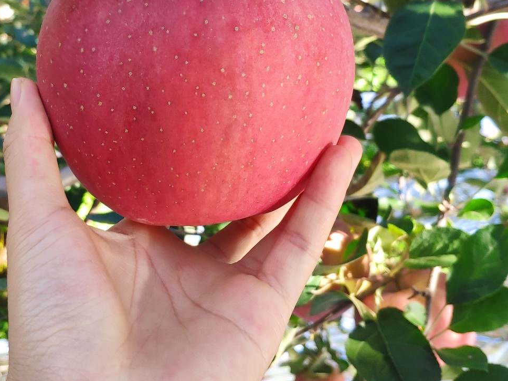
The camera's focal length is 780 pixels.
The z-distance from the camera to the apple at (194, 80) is 267 millimetres.
